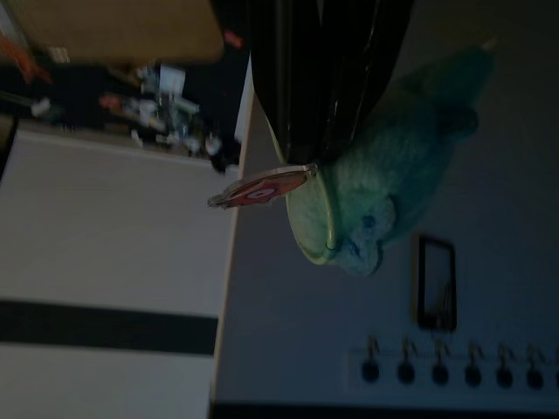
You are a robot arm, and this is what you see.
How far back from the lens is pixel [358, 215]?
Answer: 10.4 centimetres
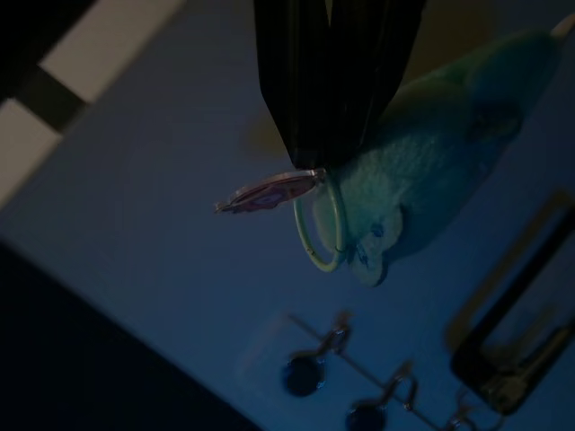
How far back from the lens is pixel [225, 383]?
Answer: 20.6 centimetres
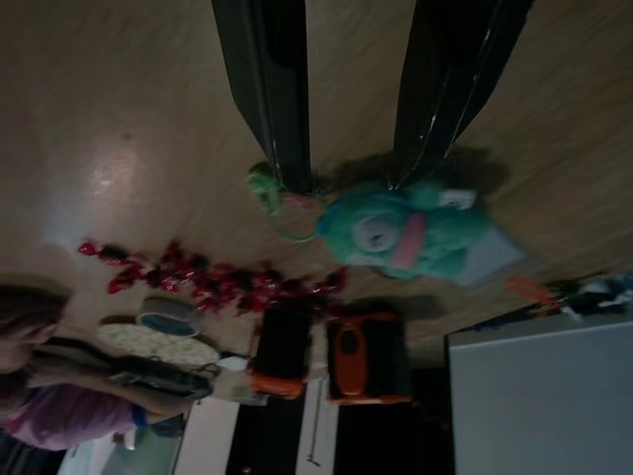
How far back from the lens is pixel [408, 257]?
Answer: 24.7 centimetres
